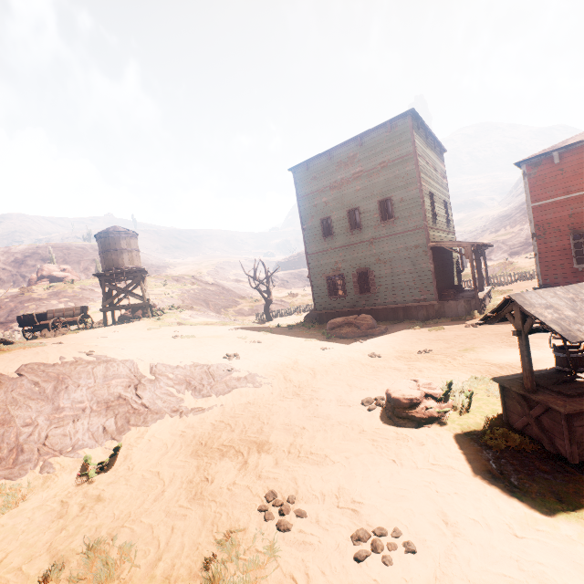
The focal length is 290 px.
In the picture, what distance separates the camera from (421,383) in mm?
6344

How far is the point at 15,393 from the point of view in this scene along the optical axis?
6961mm

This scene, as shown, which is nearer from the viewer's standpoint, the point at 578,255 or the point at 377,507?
the point at 377,507

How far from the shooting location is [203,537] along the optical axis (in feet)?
12.5

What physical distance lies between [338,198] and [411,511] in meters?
17.3

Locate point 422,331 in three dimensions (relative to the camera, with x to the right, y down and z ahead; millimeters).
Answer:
(6071, 1840, 13539)

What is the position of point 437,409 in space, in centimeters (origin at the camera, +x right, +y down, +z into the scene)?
(286, 230, 574)

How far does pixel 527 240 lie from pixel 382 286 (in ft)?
160

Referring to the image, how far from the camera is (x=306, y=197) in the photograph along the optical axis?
789 inches

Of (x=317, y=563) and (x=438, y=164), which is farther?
(x=438, y=164)

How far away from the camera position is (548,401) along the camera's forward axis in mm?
4219

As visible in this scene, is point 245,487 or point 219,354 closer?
point 245,487

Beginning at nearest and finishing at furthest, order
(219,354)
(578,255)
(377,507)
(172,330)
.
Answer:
(377,507)
(219,354)
(578,255)
(172,330)

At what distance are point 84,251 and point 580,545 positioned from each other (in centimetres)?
7471

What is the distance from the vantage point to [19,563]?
153 inches

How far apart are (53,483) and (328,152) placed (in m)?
19.2

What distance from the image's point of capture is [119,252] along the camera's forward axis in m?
19.5

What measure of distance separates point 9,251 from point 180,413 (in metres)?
72.2

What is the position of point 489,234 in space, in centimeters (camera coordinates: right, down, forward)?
(4237, -1243, 6262)

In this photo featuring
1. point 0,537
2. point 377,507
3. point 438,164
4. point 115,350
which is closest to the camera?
point 377,507

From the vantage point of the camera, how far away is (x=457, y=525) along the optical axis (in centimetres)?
340

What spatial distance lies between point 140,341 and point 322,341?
26.8ft

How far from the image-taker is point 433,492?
393 centimetres
